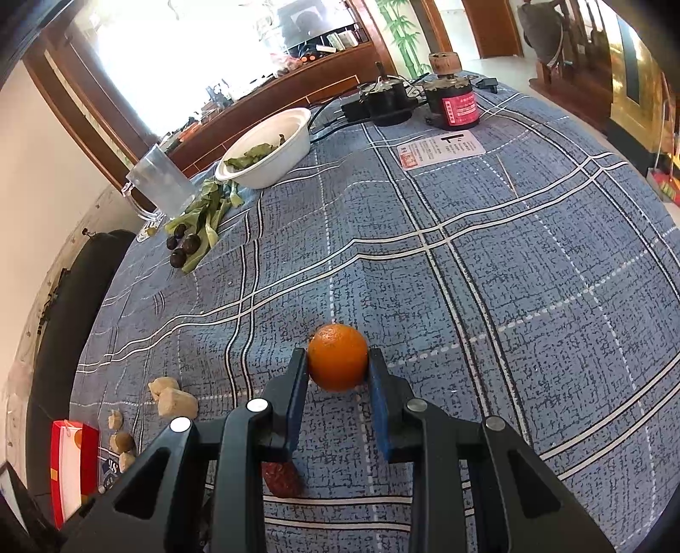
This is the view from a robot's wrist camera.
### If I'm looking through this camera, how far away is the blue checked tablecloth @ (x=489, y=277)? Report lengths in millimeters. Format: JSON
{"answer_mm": 130}

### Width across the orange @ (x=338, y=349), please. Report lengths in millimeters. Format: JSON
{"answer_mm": 26}

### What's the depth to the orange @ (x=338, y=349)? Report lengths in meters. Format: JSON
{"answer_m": 0.11}

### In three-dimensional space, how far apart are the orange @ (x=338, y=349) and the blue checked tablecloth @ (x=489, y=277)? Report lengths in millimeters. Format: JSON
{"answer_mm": 94}

